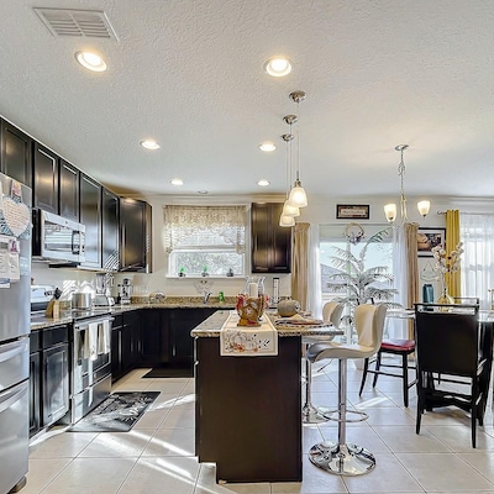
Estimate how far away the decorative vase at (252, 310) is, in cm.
225.6
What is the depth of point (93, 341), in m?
3.298
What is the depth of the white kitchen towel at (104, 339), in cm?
352.7
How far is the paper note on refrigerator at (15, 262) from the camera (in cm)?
193.8
